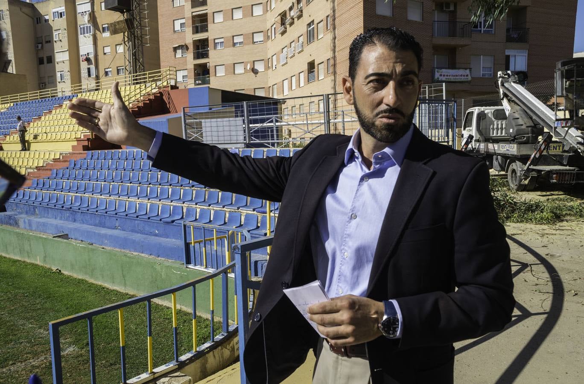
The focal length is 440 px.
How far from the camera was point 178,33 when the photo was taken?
43.9 meters

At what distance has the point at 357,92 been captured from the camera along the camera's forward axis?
1568mm

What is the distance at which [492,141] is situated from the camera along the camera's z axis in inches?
550

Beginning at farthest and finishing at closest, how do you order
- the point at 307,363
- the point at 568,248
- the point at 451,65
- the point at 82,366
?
1. the point at 451,65
2. the point at 568,248
3. the point at 82,366
4. the point at 307,363

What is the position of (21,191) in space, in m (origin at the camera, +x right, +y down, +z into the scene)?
(-9.26, -0.01, 15.16)

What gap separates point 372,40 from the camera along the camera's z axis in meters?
1.51

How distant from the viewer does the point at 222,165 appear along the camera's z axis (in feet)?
5.92

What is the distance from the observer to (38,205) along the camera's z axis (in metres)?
13.2

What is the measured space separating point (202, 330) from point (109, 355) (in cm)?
119

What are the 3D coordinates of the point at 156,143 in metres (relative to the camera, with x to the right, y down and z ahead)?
(-0.53, -0.19, 1.71)

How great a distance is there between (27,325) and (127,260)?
1751mm

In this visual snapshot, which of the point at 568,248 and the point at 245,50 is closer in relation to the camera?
the point at 568,248

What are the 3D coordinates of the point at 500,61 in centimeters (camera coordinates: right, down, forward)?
(1377, -859, 2912)

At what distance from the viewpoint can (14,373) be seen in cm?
495

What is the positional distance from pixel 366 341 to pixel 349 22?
2675 cm

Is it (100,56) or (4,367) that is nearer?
(4,367)

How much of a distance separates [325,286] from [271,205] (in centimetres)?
630

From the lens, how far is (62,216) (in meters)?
12.2

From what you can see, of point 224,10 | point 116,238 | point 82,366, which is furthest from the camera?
point 224,10

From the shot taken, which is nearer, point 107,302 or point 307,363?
point 307,363

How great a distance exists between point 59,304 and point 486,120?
1373cm

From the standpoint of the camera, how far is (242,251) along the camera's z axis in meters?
2.56

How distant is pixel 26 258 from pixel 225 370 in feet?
26.1
